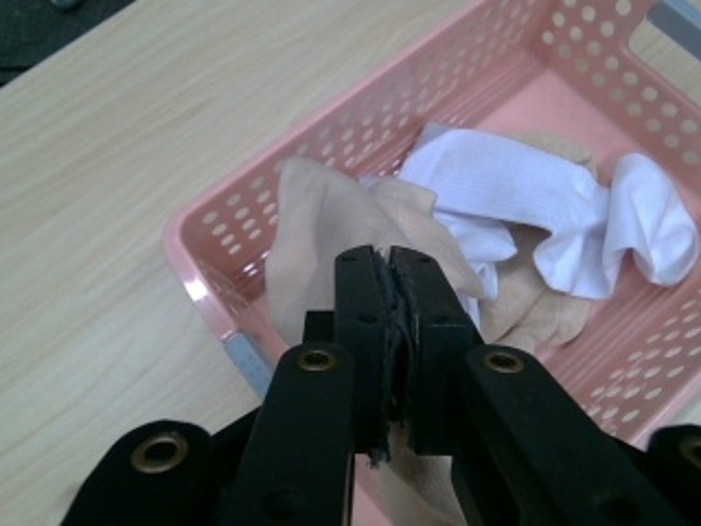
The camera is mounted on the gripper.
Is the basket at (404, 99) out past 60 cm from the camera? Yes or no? no
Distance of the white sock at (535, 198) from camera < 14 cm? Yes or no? no
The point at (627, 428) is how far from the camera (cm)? Looking through the camera, the point at (627, 428) is about 20.5 cm away.
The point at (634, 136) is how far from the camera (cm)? From the viewpoint of this photo, the point at (634, 136) is 32.0 cm away.
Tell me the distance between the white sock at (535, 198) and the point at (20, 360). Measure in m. Measured point to point, the white sock at (535, 198) and the point at (20, 360) are 0.327 m apart.
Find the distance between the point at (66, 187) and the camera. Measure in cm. The point at (66, 187) is at a depth of 32.8 cm.
